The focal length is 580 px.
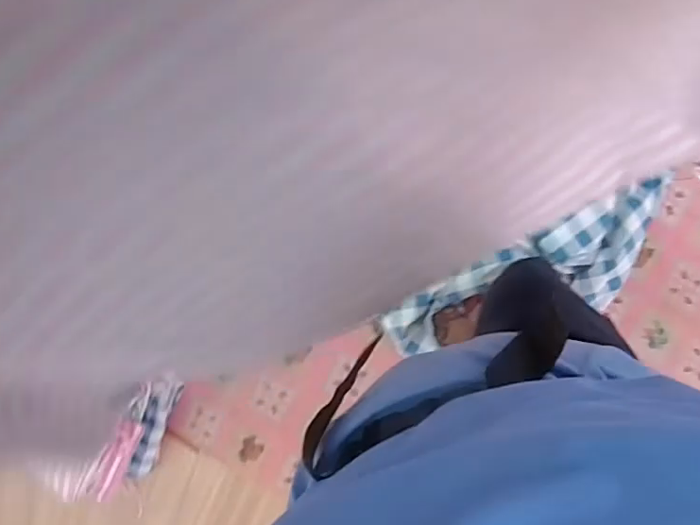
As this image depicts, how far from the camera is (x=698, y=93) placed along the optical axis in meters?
0.57

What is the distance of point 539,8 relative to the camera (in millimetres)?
385

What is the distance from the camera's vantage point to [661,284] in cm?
118.5

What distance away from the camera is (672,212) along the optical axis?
116.8 cm
